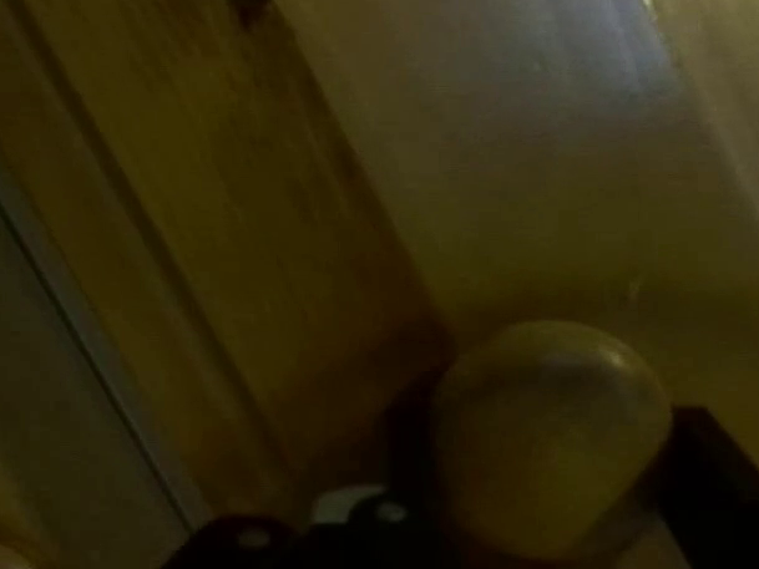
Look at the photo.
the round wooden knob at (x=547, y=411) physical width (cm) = 4
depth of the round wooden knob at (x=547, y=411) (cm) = 16
